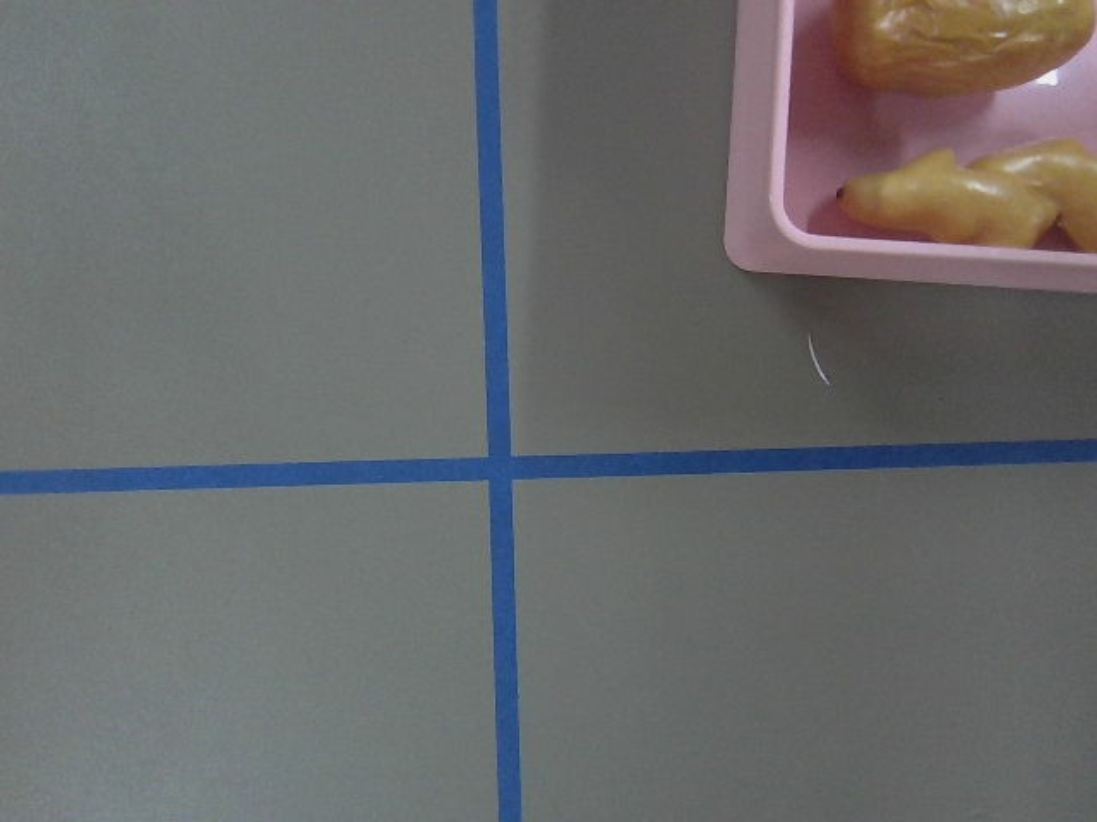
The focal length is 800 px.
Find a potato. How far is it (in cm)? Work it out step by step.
Location: (952, 41)
Edges: (837, 48), (1080, 48)
Apparent size = 1080 - 837 = 243 px
Real size ≈ 8.9 cm
Depth = focal length · real size / apparent size = 800 · 8.9 / 243 = 29.3 cm
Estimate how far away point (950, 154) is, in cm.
31.5
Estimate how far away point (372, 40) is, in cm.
33.6
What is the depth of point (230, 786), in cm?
34.7
